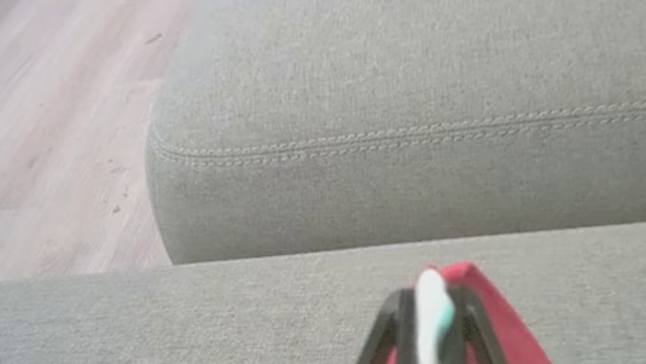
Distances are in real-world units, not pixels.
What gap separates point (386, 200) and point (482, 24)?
4.95 inches

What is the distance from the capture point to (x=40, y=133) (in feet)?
3.895

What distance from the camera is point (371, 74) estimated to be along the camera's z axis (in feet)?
1.267

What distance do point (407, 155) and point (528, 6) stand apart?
12.3cm

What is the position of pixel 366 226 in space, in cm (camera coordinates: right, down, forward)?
(2.7, 2.8, 37.2)

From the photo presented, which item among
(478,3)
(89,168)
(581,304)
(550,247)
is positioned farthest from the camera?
(89,168)

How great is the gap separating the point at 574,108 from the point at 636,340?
0.567 ft

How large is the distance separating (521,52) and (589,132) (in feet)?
0.214

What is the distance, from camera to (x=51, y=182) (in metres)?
1.067

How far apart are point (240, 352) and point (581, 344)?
133 mm

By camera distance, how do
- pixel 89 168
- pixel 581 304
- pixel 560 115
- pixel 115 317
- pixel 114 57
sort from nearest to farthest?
pixel 581 304, pixel 115 317, pixel 560 115, pixel 89 168, pixel 114 57

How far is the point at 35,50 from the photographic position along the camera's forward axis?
56.39 inches

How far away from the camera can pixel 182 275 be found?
300 mm

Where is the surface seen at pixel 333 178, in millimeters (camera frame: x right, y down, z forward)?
(8, -2, 378)

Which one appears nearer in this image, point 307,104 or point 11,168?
point 307,104

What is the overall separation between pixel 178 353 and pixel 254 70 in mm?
228

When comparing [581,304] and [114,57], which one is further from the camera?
[114,57]

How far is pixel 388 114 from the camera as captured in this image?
36.9 centimetres

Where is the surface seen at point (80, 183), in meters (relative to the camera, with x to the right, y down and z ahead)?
(-0.386, 0.007, 1.043)

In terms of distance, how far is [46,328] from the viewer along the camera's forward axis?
0.956 feet

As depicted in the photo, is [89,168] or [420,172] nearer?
[420,172]

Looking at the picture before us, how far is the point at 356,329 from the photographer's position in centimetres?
23.6

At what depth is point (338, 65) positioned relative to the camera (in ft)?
1.311
